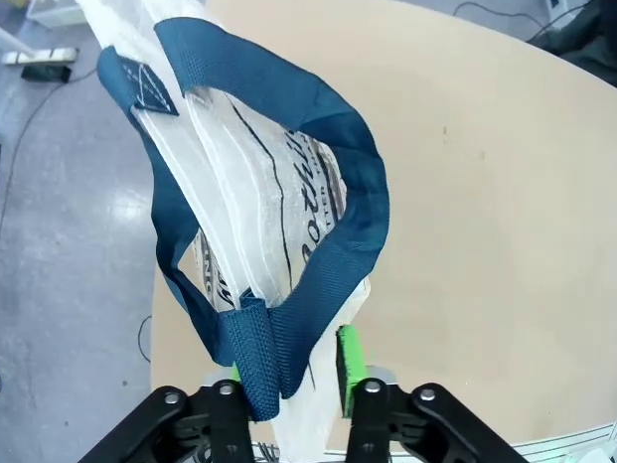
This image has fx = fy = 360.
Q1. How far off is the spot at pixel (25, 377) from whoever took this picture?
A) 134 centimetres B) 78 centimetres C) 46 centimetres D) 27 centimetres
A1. A

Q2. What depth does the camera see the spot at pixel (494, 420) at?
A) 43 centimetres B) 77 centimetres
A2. A

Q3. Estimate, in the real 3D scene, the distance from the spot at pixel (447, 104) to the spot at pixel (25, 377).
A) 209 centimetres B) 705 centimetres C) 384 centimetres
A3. A

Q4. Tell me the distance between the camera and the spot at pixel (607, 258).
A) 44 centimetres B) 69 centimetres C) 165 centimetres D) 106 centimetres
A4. A

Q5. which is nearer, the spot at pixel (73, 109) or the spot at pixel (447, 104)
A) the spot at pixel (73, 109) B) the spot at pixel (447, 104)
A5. B

